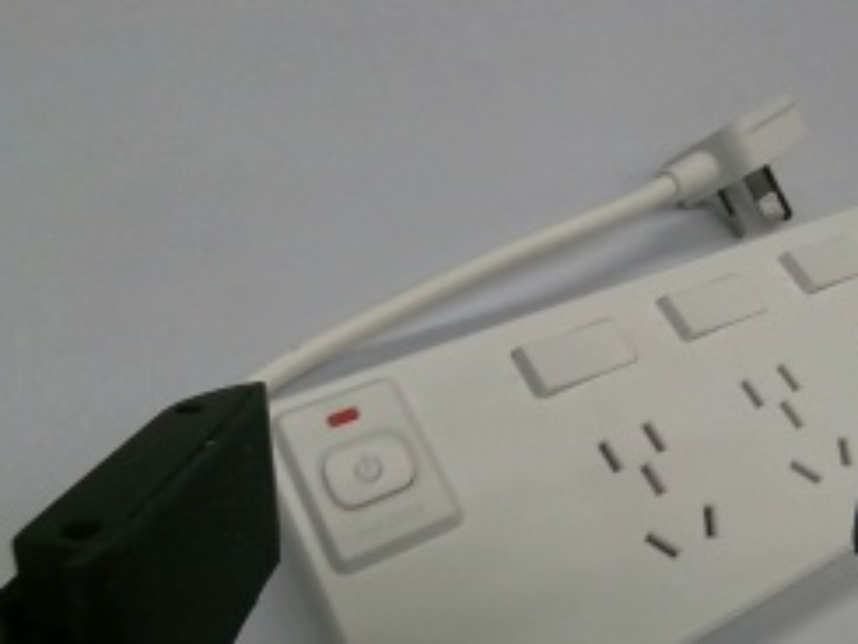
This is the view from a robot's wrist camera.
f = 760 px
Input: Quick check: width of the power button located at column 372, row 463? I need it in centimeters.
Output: 1.3 centimeters.
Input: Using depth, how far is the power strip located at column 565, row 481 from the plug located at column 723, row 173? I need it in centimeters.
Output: 12.0 centimeters.
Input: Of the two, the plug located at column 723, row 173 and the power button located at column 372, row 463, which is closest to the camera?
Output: The power button.
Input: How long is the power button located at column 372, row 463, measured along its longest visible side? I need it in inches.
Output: 0.7 inches.
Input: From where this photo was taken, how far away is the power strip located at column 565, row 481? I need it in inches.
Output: 6.7 inches.
